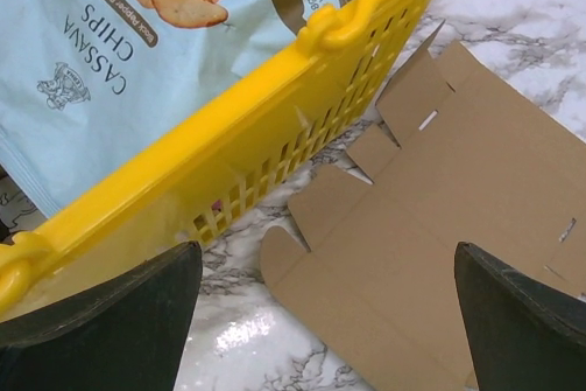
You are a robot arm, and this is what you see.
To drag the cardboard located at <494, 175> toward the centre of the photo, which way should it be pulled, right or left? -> left
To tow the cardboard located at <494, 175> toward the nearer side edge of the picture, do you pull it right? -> yes
